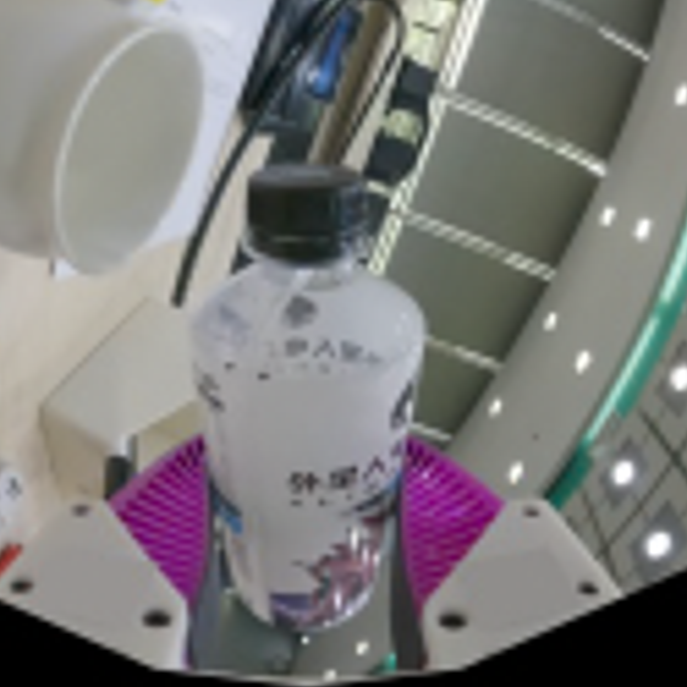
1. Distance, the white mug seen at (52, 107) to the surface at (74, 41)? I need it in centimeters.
1.9 cm
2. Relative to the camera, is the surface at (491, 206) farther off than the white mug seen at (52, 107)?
yes
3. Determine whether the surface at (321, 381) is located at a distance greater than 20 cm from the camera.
no
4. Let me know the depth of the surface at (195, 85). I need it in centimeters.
13.9 cm
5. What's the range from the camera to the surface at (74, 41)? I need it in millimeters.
84 mm
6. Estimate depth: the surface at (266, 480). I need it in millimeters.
106 mm
